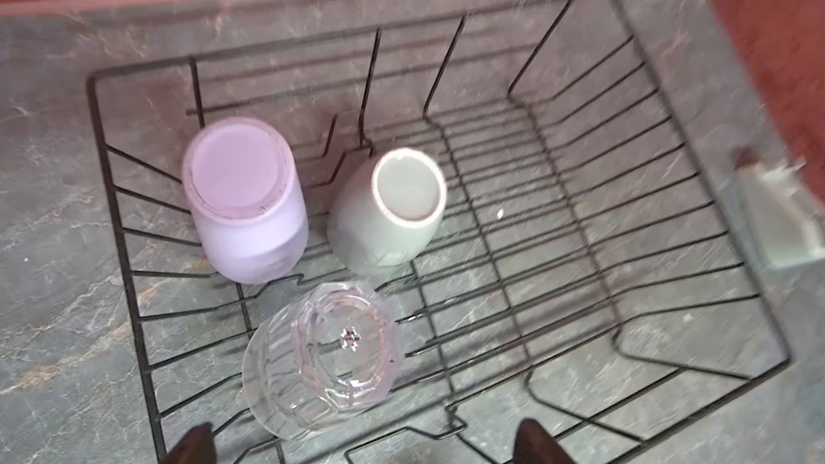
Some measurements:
The horizontal direction the lilac tumbler must move in the image to reach the mug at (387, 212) is right.
Carrying the rack at (582, 310) to the lilac tumbler means a horizontal move to the left in the frame.
Considering only the image's vertical axis, the way the lilac tumbler lies from the rack at (582, 310) is up.
Along the image's vertical axis, the mug is displaced from the rack at (582, 310) in this direction: up.
With the rack at (582, 310) as reference, camera depth of the mug: closer.
the depth move for the rack at (582, 310) to reach the lilac tumbler, relative to the camera, is closer
